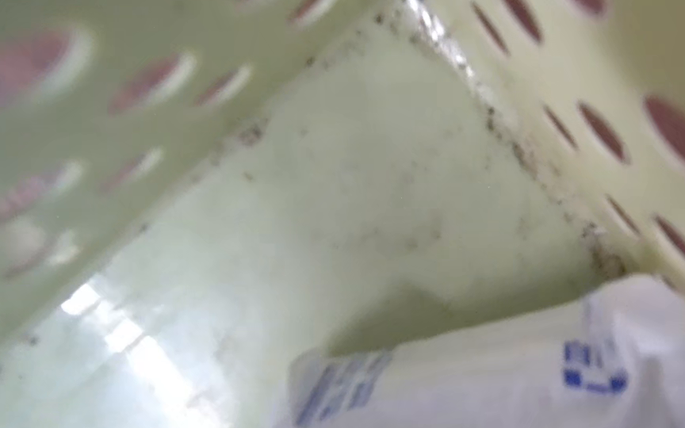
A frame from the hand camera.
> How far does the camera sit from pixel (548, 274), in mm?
It's 109 millimeters away.
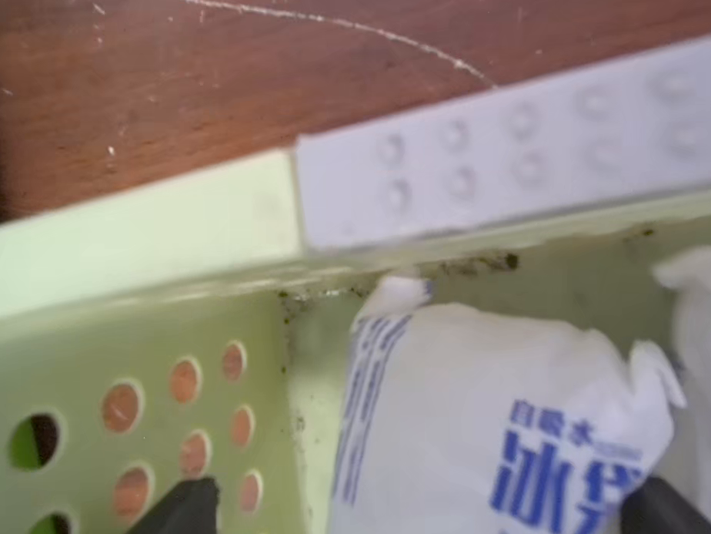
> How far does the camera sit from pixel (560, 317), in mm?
It's 124 millimeters away.
